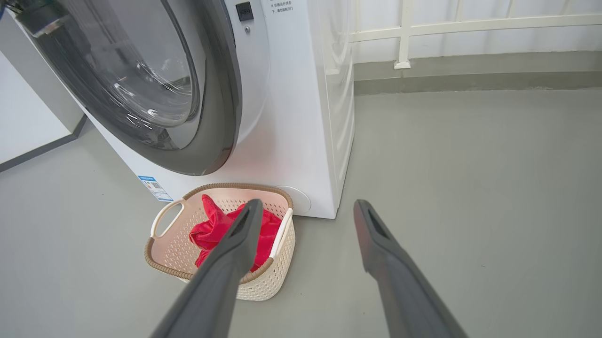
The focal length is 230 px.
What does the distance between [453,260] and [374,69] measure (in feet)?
2.792

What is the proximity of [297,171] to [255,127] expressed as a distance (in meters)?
0.117

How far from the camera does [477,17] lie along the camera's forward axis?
0.871 meters

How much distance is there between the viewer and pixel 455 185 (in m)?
0.560

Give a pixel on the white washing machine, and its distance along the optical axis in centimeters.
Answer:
(305,117), 37.1 centimeters

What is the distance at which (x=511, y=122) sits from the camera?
701mm

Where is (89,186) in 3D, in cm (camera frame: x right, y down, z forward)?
(-86.3, 7.8, 93.6)

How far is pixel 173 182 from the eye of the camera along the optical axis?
627 millimetres

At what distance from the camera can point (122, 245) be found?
0.644 metres

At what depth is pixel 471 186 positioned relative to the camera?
1.805ft

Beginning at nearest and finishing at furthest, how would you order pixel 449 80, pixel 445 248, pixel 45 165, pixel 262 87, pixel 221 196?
pixel 262 87
pixel 445 248
pixel 221 196
pixel 449 80
pixel 45 165

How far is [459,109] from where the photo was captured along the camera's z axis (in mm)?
813

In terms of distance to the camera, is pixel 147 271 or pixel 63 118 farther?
pixel 63 118

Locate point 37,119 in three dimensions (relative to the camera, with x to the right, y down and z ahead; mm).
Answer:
(-1392, -257, 1178)

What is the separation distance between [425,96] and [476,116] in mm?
213

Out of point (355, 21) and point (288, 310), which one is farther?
point (355, 21)

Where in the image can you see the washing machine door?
(221, 117)

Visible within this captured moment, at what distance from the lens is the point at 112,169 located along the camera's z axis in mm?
996

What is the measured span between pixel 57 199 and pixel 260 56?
1140 mm
